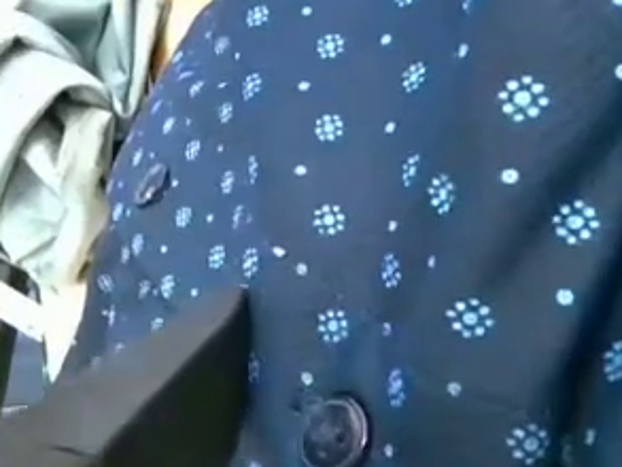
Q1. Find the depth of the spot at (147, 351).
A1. It's roughly 3.3 inches from the lens.

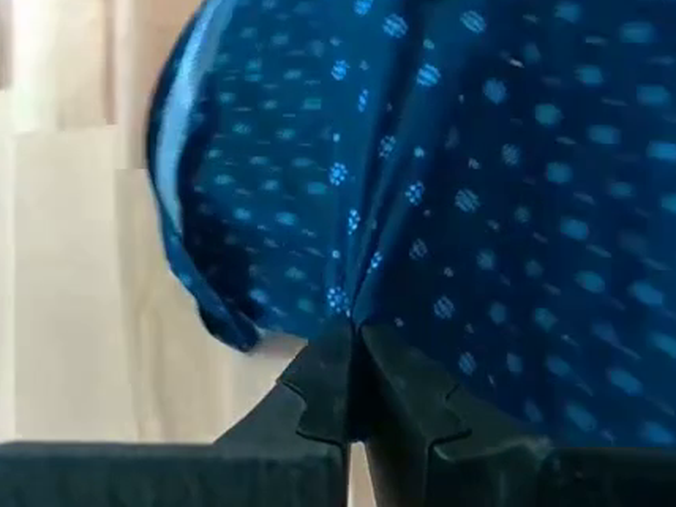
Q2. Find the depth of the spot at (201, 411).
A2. It's roughly 7.9 inches from the lens.

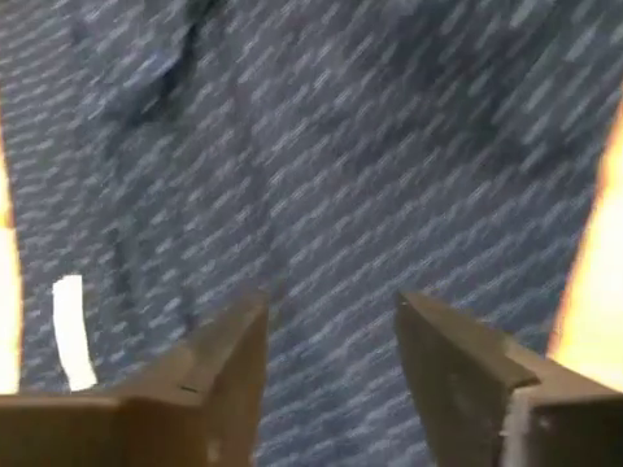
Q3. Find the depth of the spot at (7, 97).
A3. It's roughly 12.1 inches from the lens.

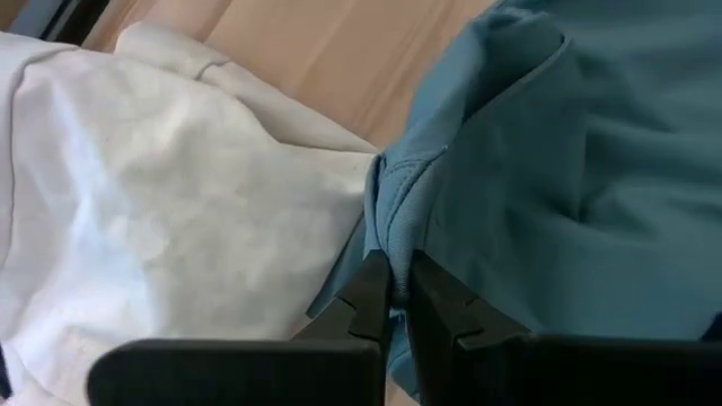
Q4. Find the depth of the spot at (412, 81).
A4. It's roughly 10.5 inches from the lens.

